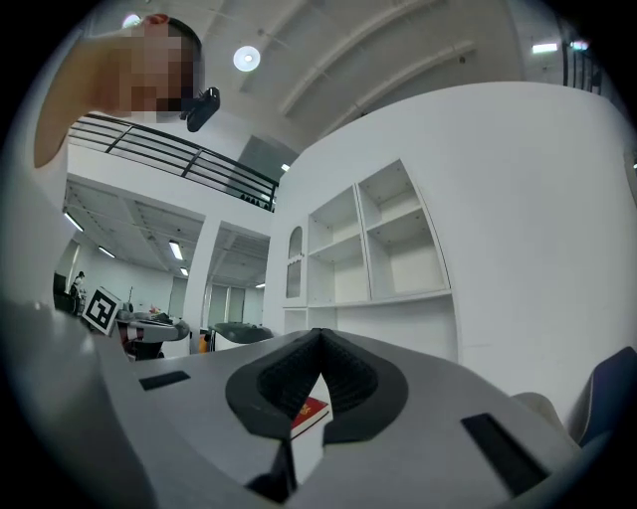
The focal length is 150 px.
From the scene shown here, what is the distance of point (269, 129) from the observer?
10.353 feet

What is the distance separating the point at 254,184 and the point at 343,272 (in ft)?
8.335

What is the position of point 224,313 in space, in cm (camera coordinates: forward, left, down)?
(499.1, 372.5, 227.4)

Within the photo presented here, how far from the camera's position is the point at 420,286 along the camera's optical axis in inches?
24.58

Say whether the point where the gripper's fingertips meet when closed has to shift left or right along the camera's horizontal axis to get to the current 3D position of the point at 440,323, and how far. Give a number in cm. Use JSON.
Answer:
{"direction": "right", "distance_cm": 53.0}

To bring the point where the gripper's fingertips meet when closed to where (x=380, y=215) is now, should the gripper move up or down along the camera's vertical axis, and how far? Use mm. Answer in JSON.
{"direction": "up", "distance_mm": 296}

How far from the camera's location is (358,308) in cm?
85.2

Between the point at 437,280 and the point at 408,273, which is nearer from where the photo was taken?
the point at 437,280

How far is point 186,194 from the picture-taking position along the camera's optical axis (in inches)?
59.30

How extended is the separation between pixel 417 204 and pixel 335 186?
818mm

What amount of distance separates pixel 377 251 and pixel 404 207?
1.166 ft

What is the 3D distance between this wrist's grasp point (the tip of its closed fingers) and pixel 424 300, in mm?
716

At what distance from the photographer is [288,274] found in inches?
41.18

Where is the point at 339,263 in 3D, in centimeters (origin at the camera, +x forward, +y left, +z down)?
(104.1, -13.3, 6.4)

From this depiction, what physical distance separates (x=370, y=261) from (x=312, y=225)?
0.566 m

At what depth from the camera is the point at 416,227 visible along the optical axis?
611mm

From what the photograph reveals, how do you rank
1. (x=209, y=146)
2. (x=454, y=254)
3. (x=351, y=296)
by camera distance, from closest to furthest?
(x=454, y=254)
(x=351, y=296)
(x=209, y=146)

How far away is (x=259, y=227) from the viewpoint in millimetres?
2137

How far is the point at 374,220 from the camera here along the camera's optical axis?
2.524 feet

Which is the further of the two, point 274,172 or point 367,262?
point 274,172

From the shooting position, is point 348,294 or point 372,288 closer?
point 372,288

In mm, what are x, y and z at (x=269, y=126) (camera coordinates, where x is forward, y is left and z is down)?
(3180, 1387, -3451)

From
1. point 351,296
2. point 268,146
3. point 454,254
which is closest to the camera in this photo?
point 454,254

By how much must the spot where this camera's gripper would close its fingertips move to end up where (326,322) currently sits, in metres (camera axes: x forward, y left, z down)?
(0.773, -0.045, 0.367)

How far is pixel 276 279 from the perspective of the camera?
1.722m

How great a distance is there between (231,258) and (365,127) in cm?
341.1

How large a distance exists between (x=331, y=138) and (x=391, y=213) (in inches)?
63.62
